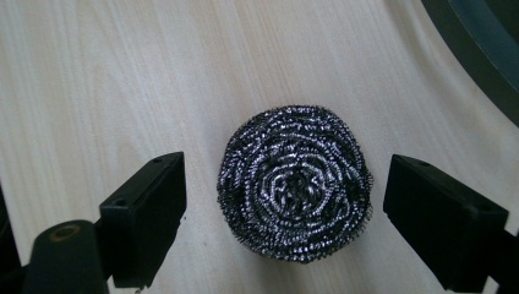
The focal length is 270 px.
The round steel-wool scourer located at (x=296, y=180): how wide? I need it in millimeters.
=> Around 55 millimeters across.
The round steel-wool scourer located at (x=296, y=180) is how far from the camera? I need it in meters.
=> About 0.093 meters.
